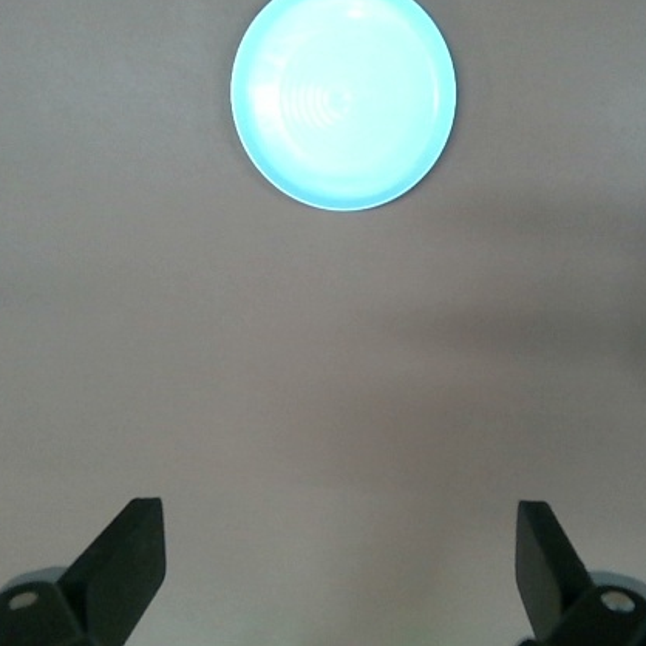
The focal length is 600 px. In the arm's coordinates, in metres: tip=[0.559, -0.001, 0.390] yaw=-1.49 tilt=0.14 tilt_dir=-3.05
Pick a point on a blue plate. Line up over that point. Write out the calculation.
Blue plate: pixel (343, 73)
Where the gripper would land: (365, 279)
Offset right in the picture ≈ -0.014 m
Offset up in the picture ≈ 0.177 m
Picture right, in the arm's axes = (cos(yaw), sin(yaw)) = (cos(-1.49), sin(-1.49)) = (0.081, -0.997)
Picture up, in the arm's axes = (-sin(yaw), cos(yaw)) = (0.997, 0.081)
Move = offset right * picture right + offset up * picture up = -0.014 * (0.081, -0.997) + 0.177 * (0.997, 0.081) = (0.175, 0.028) m
New position = tip + move = (0.559, -0.001) + (0.175, 0.028) = (0.734, 0.027) m
Length of the move = sqrt(0.175^2 + 0.028^2) = 0.177 m
Lined up before moving (within 0.02 m)? 0.177 >= 0.02, so no
